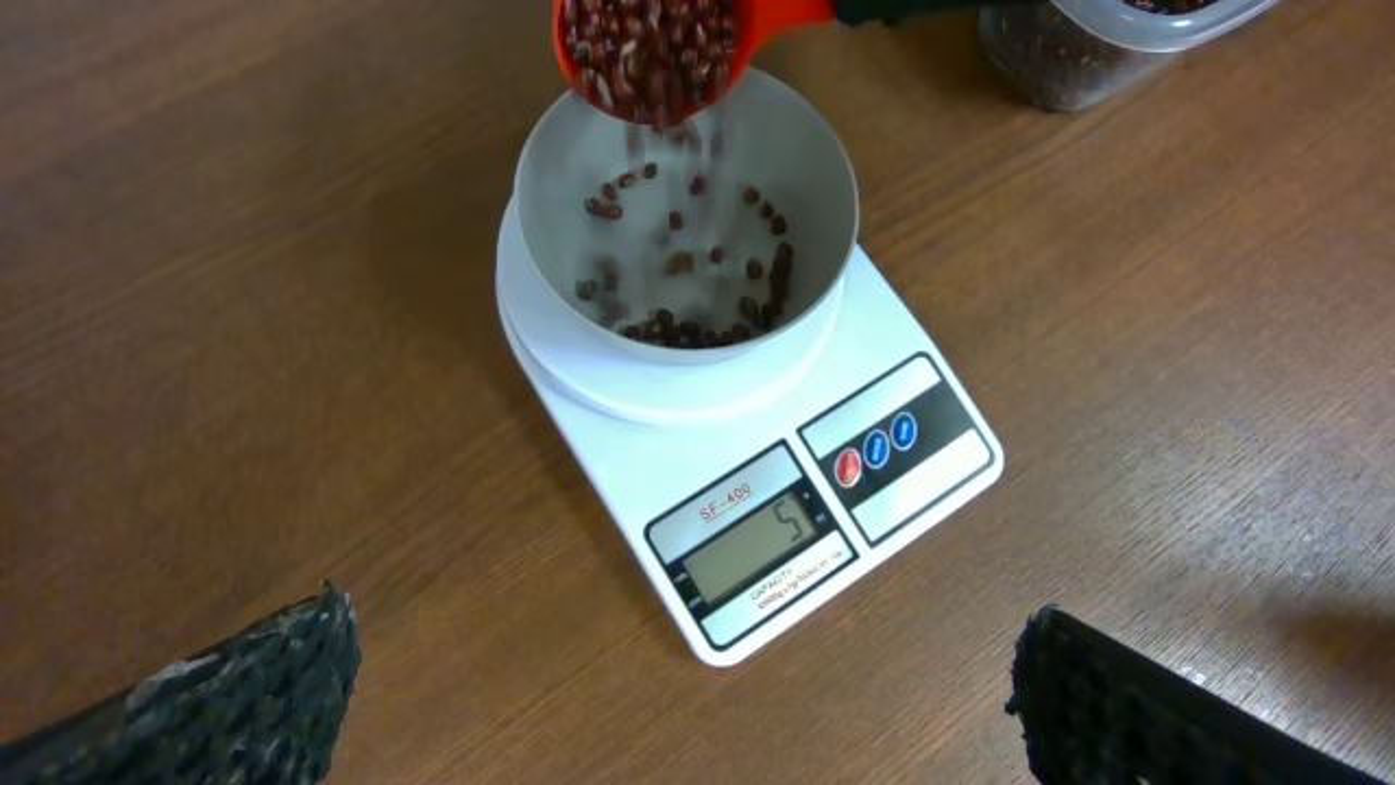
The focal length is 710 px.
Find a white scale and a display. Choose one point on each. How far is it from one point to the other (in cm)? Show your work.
White scale: at (781, 459), depth ≈ 28.5 cm
Display: at (763, 537), depth ≈ 27.7 cm
Offset across the image ≈ 3.1 cm
Depth offset = 28.5 - 27.7 = 0.8 cm
Total distance = sqrt(offset across the image^2 + depth offset^2) = sqrt(3.1^2 + 0.8^2) = 3.2 cm
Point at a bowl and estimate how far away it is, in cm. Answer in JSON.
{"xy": [768, 145], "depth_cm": 28.1}
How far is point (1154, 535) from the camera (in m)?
0.306
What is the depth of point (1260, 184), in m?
0.367
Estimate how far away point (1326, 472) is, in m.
0.320
